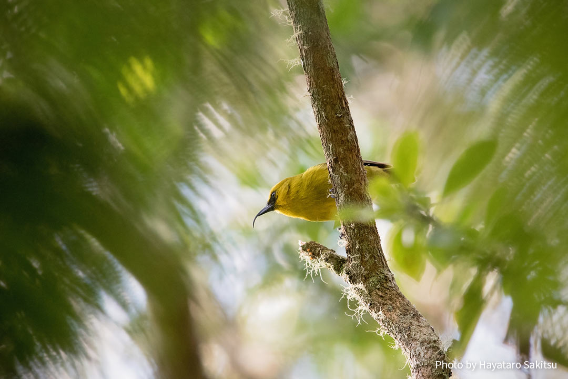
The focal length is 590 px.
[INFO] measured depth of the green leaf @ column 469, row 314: 41.0 centimetres.
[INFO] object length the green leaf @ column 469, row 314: 6.0 centimetres.
